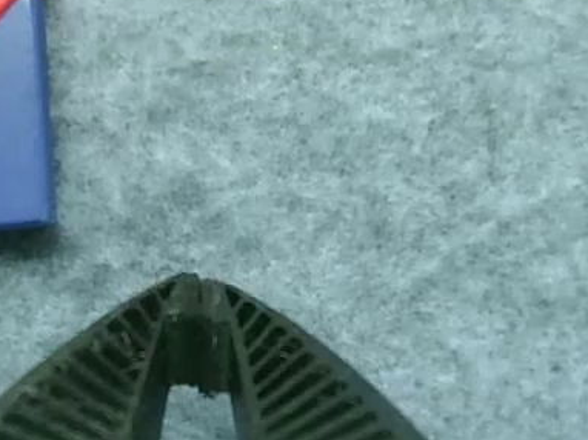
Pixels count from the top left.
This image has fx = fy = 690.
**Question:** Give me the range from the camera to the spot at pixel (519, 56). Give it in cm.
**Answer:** It's about 14.1 centimetres away.

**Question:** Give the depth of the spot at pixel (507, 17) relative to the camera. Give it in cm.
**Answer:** About 14.2 centimetres from the camera.

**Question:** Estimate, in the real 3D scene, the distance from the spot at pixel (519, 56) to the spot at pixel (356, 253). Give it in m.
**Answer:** About 0.052 metres, straight-line.

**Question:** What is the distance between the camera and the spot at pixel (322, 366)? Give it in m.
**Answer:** I'd say 0.103 metres.

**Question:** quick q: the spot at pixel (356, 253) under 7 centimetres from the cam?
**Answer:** No

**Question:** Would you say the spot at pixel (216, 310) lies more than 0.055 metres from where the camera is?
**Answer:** Yes

